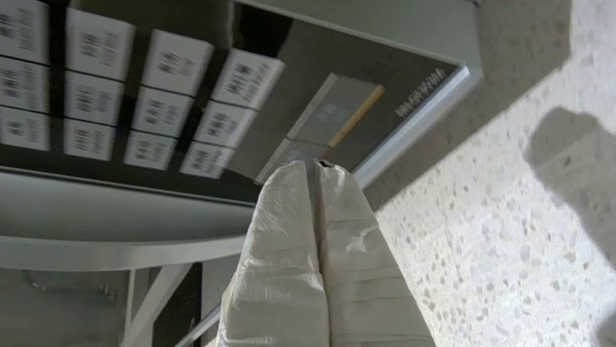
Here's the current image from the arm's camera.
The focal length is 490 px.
In this picture, how far from the camera is the button panel located at (115,89) in millimetres? Roughly is fine. Answer in JSON.
Answer: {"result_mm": 136}
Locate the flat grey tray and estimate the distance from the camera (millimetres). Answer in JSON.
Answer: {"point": null, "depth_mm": null}
